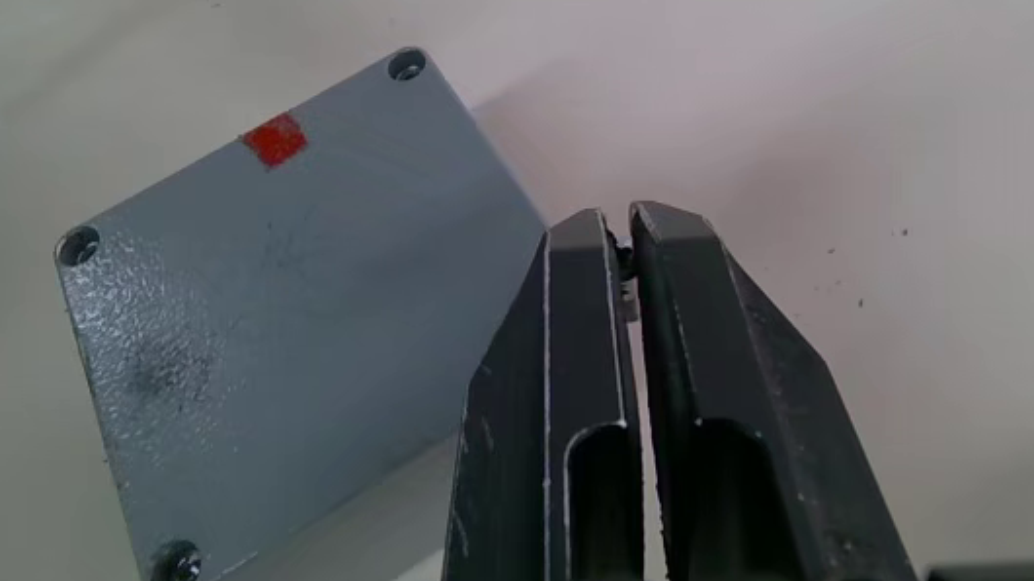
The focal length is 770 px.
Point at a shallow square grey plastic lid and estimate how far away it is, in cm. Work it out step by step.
Pixel: (289, 307)
Edge pixels: (103, 438), (504, 167)
Size in the image = sqrt((504 - 103)^2 + (438 - 167)^2) = 484 px
Physical size: about 7.1 cm
Depth = focal length * physical size / size in the image = 770 * 7.1 / 484 = 11.3 cm
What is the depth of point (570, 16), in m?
0.213
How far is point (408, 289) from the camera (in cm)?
11.4
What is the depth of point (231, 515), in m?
0.102
